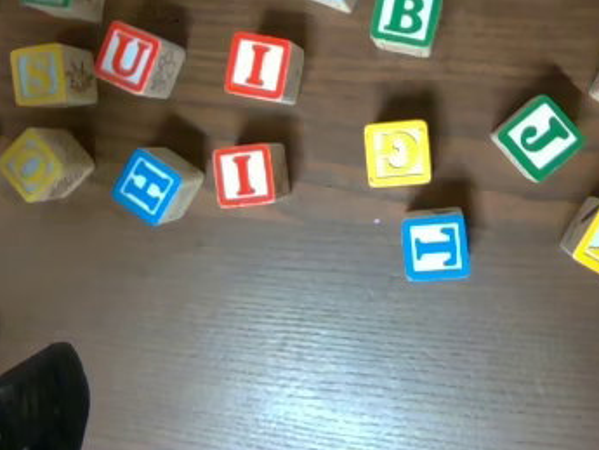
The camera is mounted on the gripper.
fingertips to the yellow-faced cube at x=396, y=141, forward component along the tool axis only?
That'd be 17.9 cm.
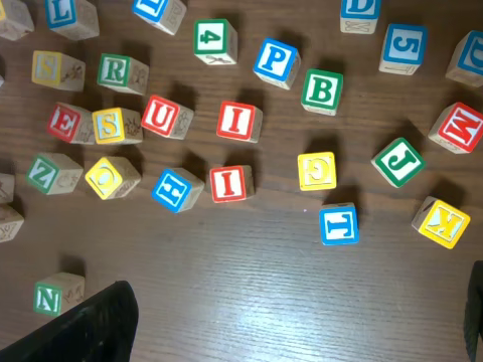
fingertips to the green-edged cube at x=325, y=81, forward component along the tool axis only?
That'd be 20.3 cm.
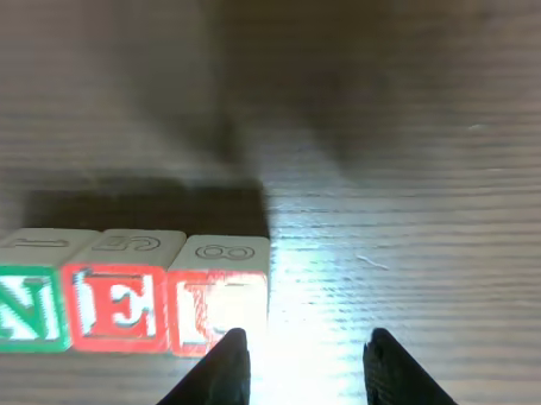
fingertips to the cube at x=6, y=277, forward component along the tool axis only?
That'd be 1.8 cm.
